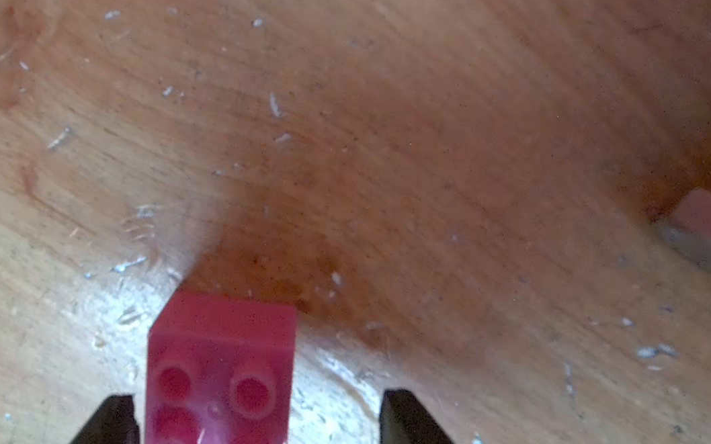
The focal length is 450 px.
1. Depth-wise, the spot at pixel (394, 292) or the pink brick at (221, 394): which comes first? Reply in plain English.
The pink brick at (221, 394).
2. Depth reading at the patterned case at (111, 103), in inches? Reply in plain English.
I don't see a patterned case.
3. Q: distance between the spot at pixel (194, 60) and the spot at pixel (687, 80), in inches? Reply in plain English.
Around 4.3 in.
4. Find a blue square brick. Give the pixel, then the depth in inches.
I can't spot any blue square brick.
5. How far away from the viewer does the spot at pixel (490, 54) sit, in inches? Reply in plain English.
4.2 in from the camera.
